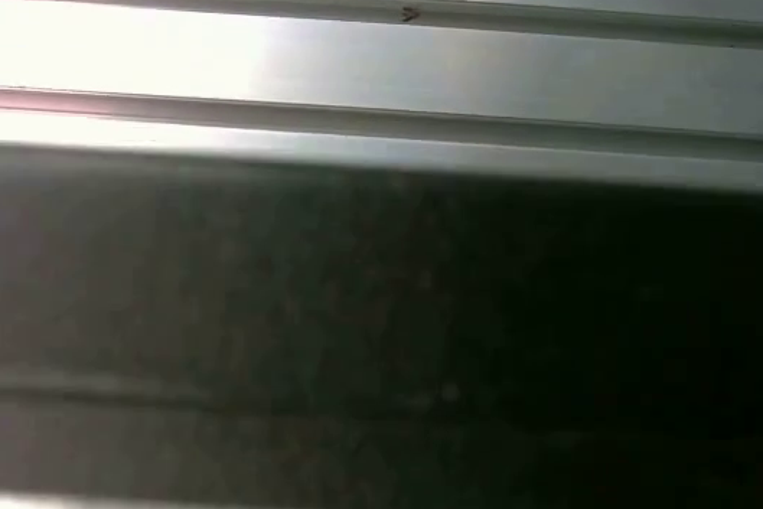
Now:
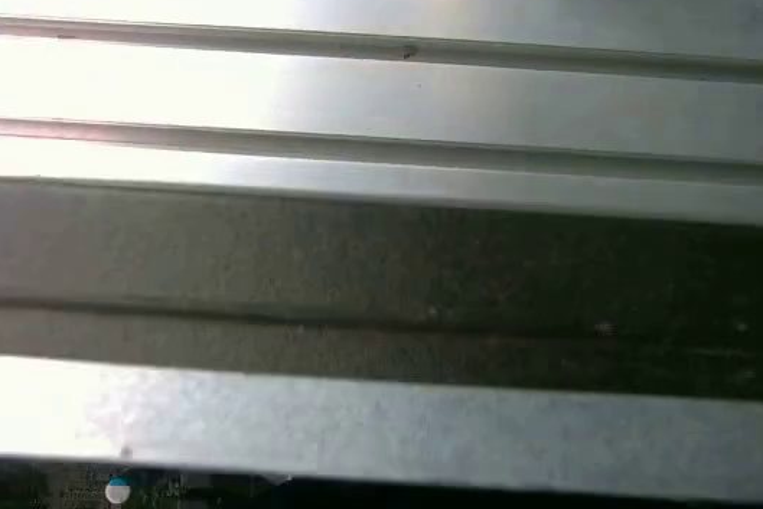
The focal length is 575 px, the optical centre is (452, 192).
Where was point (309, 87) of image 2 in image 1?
[299, 51]
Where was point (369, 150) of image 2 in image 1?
[365, 121]
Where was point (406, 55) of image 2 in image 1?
[405, 18]
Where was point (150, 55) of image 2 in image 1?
[128, 16]
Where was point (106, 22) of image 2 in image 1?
out of view
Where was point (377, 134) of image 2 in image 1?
[373, 104]
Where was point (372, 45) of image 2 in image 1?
[369, 6]
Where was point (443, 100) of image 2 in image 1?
[446, 67]
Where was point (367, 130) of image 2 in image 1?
[362, 99]
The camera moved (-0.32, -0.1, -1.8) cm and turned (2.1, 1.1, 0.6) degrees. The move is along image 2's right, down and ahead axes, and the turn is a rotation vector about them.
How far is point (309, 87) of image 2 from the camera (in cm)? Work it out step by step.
Same point in image 1: (299, 51)
Lens distortion: small
Corrected for the turn = (299, 51) rotated by (-2.1, -1.1, -0.6) degrees = (287, 74)
Parallax in x = 287 - 309 = -22 px
Pixels from centre = 287 - 452 = -165 px
Depth = (focal length * move right - pixels from centre * move ahead) / parallax = (575 * (-0.32) - (-165) * (-1.8)) / (-22) = (-184 - 297) / (-22) = -481 / (-22) = 21.9 cm
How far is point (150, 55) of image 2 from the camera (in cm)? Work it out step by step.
Same point in image 1: (128, 16)
Lens distortion: small
Corrected for the turn = (128, 16) rotated by (-2.1, -1.1, -0.6) degrees = (115, 40)
Parallax in x = 115 - 150 = -35 px
Pixels from centre = 115 - 452 = -337 px
Depth = (focal length * move right - pixels from centre * move ahead) / parallax = (575 * (-0.32) - (-337) * (-1.8)) / (-35) = (-184 - 606.6) / (-35) = -790.6 / (-35) = 22.6 cm
